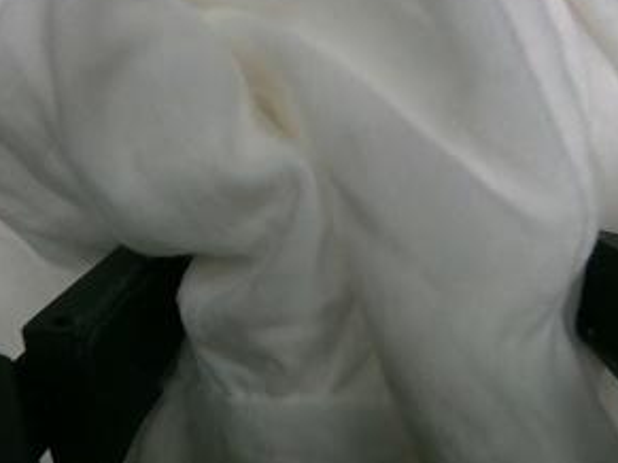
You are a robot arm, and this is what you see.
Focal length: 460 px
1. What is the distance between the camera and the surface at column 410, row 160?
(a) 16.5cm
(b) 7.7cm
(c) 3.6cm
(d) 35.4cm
b
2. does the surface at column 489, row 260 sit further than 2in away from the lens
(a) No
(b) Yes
b
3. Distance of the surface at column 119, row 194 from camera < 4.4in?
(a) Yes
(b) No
a
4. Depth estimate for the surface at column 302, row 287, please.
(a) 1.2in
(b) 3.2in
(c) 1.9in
b
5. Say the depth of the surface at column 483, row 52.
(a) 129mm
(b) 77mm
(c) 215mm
b
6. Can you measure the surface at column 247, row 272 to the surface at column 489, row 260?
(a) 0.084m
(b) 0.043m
b
